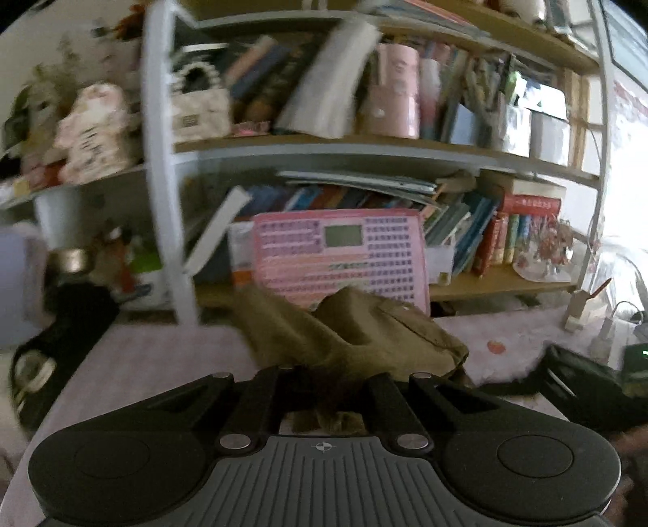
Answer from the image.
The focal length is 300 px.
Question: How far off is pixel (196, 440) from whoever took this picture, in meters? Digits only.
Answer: 0.057

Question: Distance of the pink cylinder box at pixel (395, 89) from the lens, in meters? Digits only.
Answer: 0.395

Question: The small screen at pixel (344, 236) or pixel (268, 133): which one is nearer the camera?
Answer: pixel (268, 133)

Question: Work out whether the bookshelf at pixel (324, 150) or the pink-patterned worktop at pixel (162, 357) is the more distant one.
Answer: bookshelf

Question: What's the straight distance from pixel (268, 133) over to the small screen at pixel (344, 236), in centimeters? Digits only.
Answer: 21.6

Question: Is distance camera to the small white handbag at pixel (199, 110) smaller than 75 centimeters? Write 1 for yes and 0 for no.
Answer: 1

